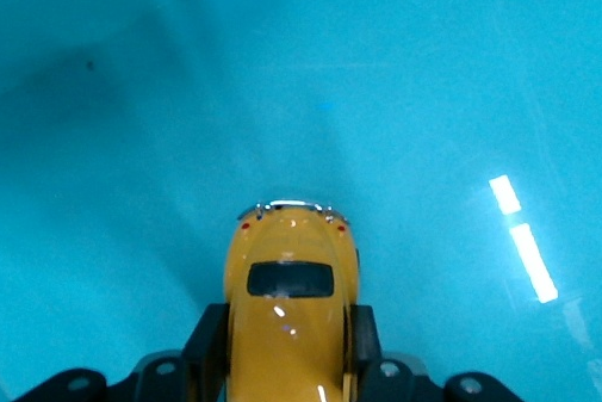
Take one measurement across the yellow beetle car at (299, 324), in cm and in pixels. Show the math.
Actual span ≈ 3.8 cm
Edges: (229, 323), (350, 326)
Span in pixels = √((350 − 229)² + (326 − 323)²) = 121 px
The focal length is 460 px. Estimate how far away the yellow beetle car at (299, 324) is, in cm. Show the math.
Depth = focal length × actual span / span in pixels = 460 × 3.8 / 121 = 14.4 cm
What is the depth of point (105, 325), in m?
0.183
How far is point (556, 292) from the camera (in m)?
0.175
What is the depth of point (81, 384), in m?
0.107
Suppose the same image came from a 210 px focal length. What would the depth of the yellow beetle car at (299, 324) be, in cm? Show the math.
Depth = focal length × actual span / span in pixels = 210 × 3.8 / 121 = 6.6 cm
